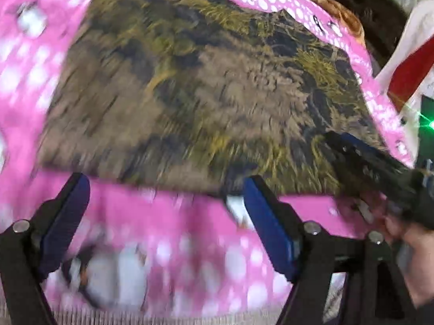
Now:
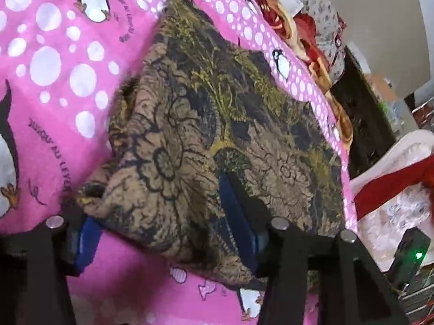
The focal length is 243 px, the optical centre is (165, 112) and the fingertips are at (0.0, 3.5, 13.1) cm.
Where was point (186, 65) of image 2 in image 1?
[111, 30]
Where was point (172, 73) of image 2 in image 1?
[95, 42]
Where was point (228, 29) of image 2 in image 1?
out of view
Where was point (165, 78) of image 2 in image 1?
[87, 49]
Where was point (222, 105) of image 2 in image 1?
[158, 46]
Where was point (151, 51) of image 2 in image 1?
[78, 34]
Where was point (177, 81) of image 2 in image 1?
[101, 46]
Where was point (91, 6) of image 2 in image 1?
[31, 27]
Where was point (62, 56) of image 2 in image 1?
[17, 70]
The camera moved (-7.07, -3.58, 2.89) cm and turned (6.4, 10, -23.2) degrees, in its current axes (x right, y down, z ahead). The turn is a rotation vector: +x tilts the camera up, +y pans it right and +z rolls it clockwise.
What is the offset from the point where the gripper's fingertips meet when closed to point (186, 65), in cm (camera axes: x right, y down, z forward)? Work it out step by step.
Match in image 1: (111, 30)
Lens distortion: small
Without the rotation = (111, 30) rotated by (-6.4, -10, 23.2) degrees = (101, 33)
Disparity in x = 101 - 186 = -85 px
Pixels from centre = 101 - 165 = -64 px
Depth = (focal length · move right - pixels from centre · move ahead) / disparity = (243 · (-7.07) - (-64) · 2.89) / (-85) = (-1718.01 - (-184.96)) / (-85) = -1533.05 / (-85) = 18.0 cm
Right of the camera = (x - centre x) · depth / focal length = (186 - 165) · 18.0 / 243 = 1.6 cm
Down from the camera = (y - centre y) · depth / focal length = (65 - 112) · 18.0 / 243 = -3.5 cm
Offset = (right, down, depth) - fingertips = (1.6, -3.5, 18.0) - (0.0, 3.5, 13.1) = (1.6, -7.0, 4.9) cm
Between the fingers? no
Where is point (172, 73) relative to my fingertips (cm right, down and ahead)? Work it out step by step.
Match in image 1: (95, 42)
Lens distortion: small
Without the rotation = (95, 42) rotated by (-6.4, -10, 23.2) degrees = (80, 36)
Disparity in x = 80 - 172 = -92 px
Pixels from centre = 80 - 165 = -85 px
Depth = (focal length · move right - pixels from centre · move ahead) / disparity = (243 · (-7.07) - (-85) · 2.89) / (-92) = (-1718.01 - (-245.65)) / (-92) = -1472.36 / (-92) = 16.0 cm
Right of the camera = (x - centre x) · depth / focal length = (172 - 165) · 16.0 / 243 = 0.5 cm
Down from the camera = (y - centre y) · depth / focal length = (73 - 112) · 16.0 / 243 = -2.6 cm
Offset = (right, down, depth) - fingertips = (0.5, -2.6, 16.0) - (0.0, 3.5, 13.1) = (0.5, -6.1, 2.9) cm
Between the fingers? no
